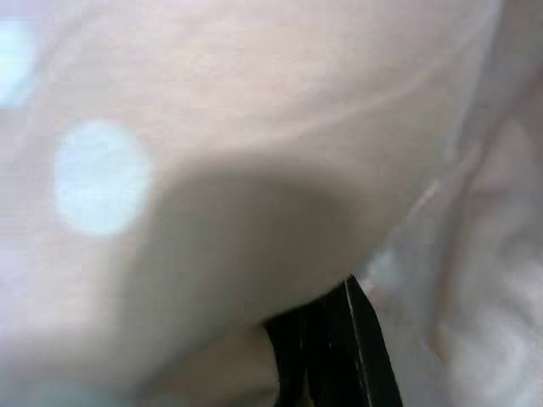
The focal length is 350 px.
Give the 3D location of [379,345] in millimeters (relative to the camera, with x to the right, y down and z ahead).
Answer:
(21, 28, 70)

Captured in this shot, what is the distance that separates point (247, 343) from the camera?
74 millimetres

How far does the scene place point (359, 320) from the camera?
73 mm

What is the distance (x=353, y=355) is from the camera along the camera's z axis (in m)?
0.068

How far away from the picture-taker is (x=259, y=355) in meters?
0.073

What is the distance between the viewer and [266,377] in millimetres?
72

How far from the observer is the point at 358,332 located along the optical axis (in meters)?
0.071

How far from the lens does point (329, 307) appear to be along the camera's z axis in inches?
2.98

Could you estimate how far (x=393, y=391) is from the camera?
0.211 feet

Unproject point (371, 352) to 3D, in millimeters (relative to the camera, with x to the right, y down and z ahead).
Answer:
(19, 29, 68)

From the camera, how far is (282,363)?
7.4 cm

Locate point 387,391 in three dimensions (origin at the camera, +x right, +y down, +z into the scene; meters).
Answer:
(0.021, 0.034, 0.064)
